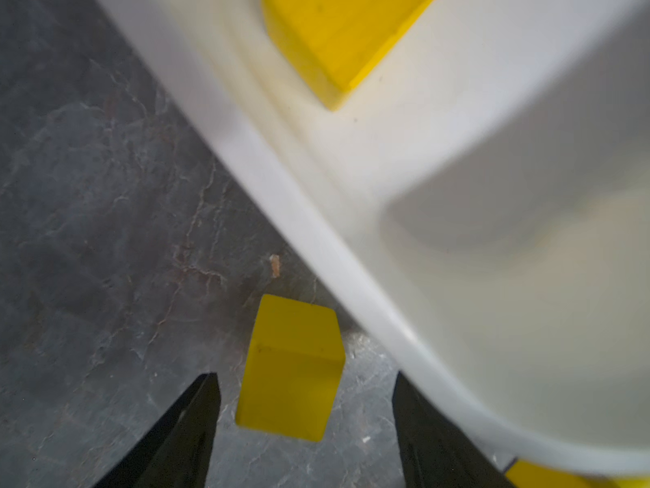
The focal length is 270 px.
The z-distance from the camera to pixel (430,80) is 9.0 centimeters.
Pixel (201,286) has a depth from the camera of 10.3 centimeters.
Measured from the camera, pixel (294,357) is 8.1 centimeters away.
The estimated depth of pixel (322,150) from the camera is 9.2 centimeters.
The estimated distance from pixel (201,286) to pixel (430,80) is 10.6 centimeters.
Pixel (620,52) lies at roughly 9.3 centimeters from the camera.
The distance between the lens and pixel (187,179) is 9.2 centimeters.
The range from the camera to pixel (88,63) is 8.0 centimeters.
